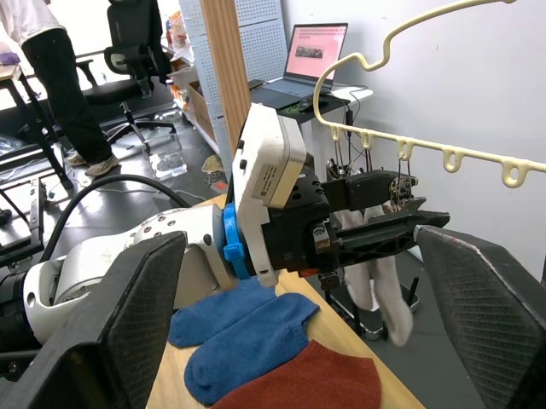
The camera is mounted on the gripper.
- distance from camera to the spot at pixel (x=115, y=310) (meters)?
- Approx. 0.063 m.
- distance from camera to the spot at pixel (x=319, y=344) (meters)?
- Approx. 0.380 m.
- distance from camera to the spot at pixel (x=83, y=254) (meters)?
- Approx. 0.217 m.
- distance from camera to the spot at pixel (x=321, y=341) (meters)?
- Approx. 0.386 m.
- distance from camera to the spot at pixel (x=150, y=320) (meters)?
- Approx. 0.076 m.
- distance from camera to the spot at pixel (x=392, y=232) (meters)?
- Approx. 0.208 m.
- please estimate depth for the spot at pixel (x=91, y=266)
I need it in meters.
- Approx. 0.208 m.
